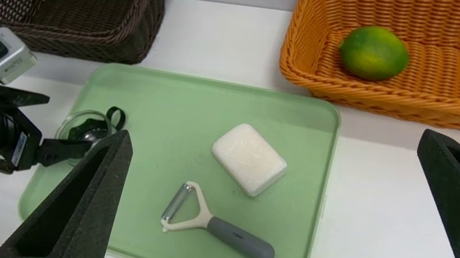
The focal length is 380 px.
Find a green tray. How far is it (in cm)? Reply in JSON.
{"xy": [157, 98], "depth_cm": 55.5}
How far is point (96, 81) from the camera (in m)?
0.584
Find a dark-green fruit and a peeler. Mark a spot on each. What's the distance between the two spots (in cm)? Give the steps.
Dark-green fruit: pixel (372, 53), depth ≈ 45.6 cm
Peeler: pixel (215, 225), depth ≈ 44.1 cm
Gap in the image plane ≈ 28.0 cm
Depth gap = 45.6 - 44.1 = 1.5 cm
Total distance = √(gap in the image plane² + depth gap²) = √(28.0² + 1.5²) = 28.0 cm
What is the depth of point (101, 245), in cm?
9.4
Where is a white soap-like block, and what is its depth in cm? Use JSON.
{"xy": [248, 159], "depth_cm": 46.3}
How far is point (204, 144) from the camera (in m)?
0.510
